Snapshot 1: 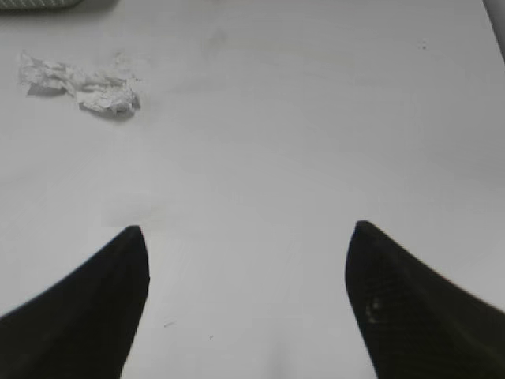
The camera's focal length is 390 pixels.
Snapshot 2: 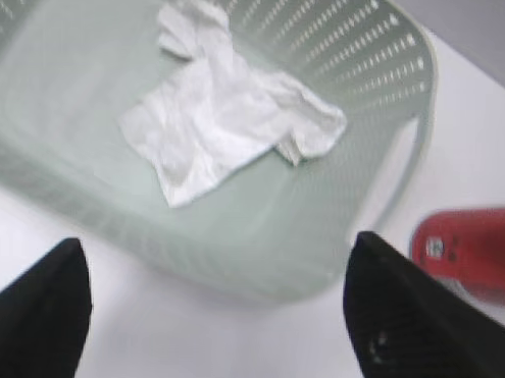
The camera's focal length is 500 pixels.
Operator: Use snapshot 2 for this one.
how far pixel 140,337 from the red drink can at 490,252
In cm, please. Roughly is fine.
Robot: about 18 centimeters
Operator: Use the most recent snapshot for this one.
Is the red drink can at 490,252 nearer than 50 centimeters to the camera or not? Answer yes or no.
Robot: yes
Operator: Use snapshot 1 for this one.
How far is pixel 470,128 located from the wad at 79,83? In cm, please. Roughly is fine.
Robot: about 39 centimeters
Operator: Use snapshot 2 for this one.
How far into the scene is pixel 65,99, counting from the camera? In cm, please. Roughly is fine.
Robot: about 26 centimeters
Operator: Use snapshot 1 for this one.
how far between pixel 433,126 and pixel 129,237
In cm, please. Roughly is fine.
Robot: about 37 centimeters
